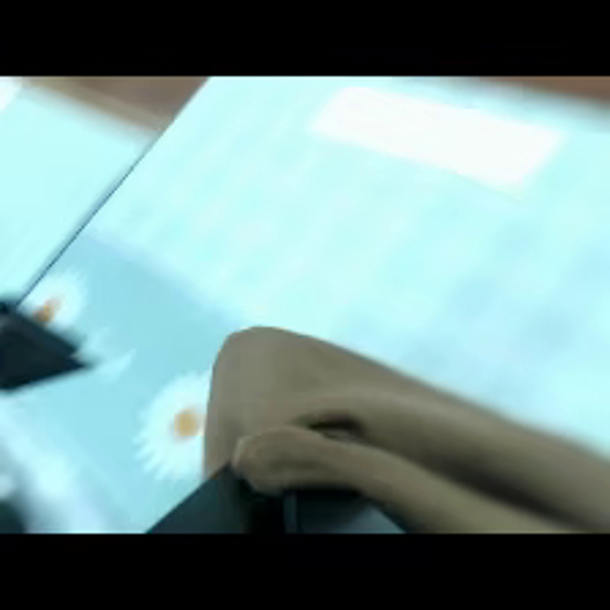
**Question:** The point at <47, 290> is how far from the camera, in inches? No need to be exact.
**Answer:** About 33 in from the camera.

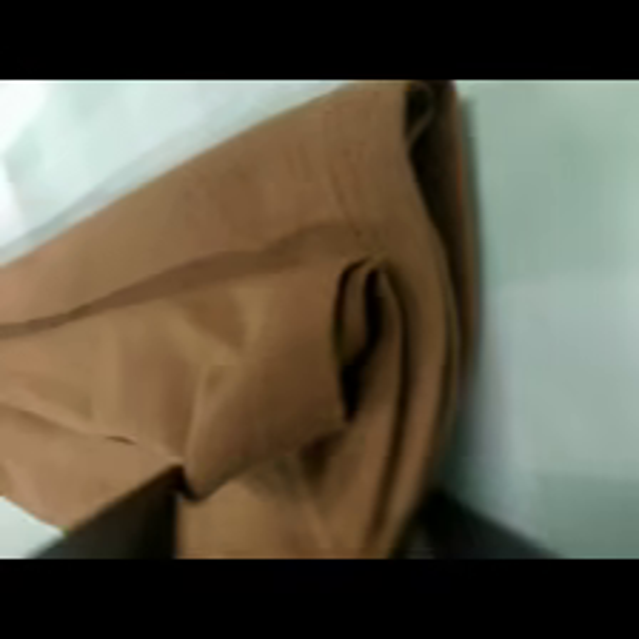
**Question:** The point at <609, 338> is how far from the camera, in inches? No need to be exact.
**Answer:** About 5 in from the camera.

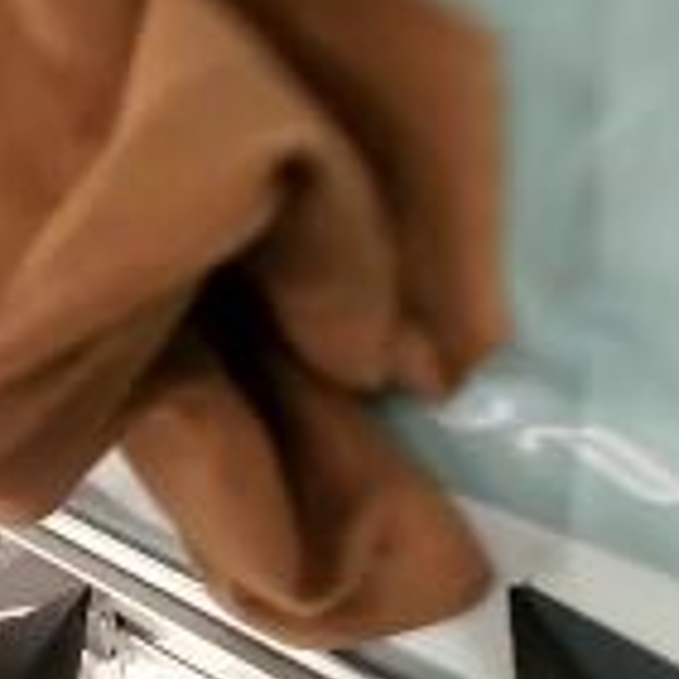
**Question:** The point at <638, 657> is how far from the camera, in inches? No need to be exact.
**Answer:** About 6 in from the camera.

